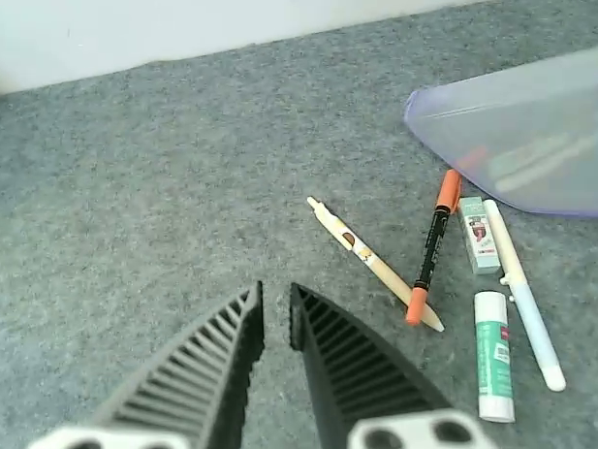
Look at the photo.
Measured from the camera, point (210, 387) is 8.5 cm away.
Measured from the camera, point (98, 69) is 46.6 cm away.
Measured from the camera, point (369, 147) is 39.3 cm away.
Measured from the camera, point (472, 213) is 33.5 cm away.
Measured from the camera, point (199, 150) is 40.9 cm away.
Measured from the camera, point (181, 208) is 38.0 cm away.
